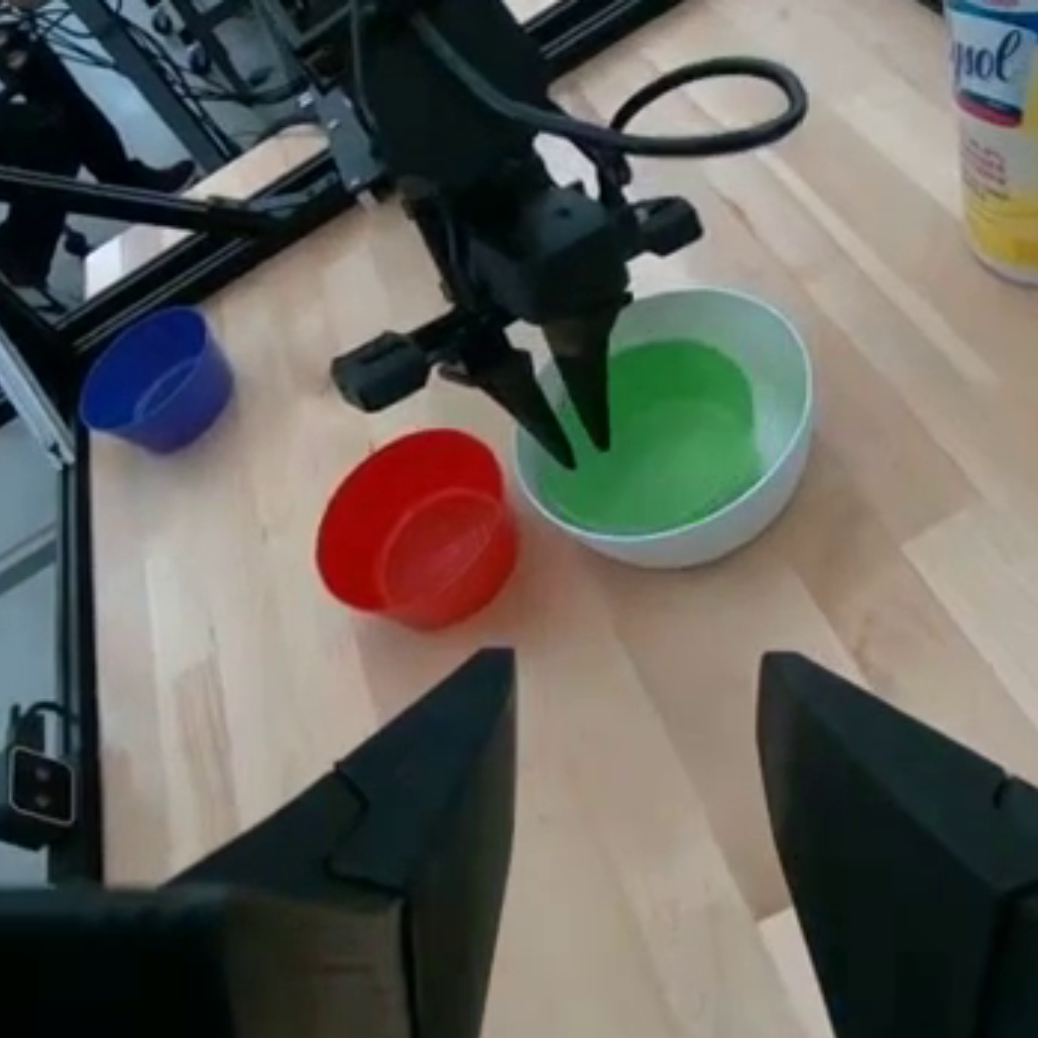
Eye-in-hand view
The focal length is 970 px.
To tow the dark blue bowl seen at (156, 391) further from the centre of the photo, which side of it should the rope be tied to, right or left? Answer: Left
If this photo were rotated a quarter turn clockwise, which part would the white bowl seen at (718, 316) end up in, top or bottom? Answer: Bottom
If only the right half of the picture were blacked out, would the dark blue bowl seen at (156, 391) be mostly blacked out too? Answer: No
